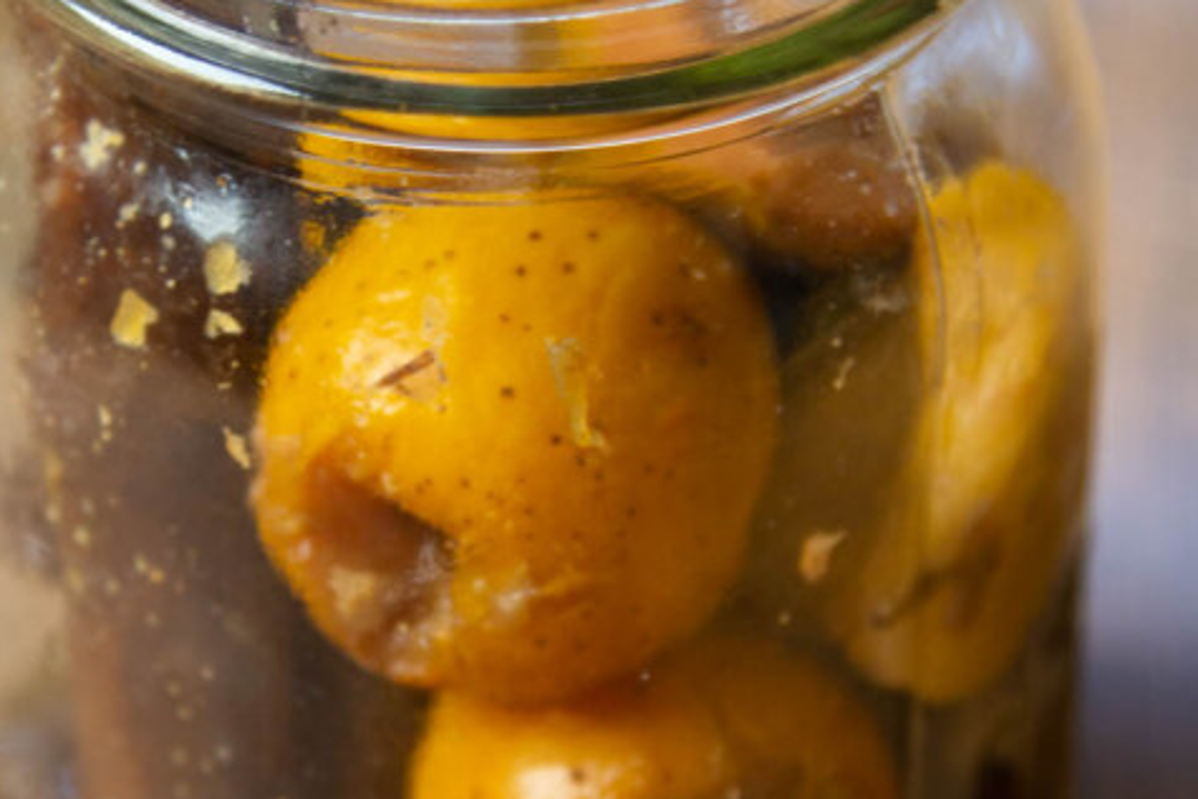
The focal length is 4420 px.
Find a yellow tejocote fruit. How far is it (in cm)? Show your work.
Position in the image: (977, 442)
Edge pixels: (931, 701), (1030, 175)
Size in pixels = sqrt((1030 - 931)^2 + (701 - 175)^2) = 535 px
True size ≈ 3.6 cm
Distance from the camera = focal length * true size / size in pixels = 4420 * 3.6 / 535 = 29.7 cm
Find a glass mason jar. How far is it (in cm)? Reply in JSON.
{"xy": [508, 339], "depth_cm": 27.6}
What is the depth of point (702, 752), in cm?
28.8
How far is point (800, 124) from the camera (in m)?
0.28
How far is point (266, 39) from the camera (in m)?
0.28
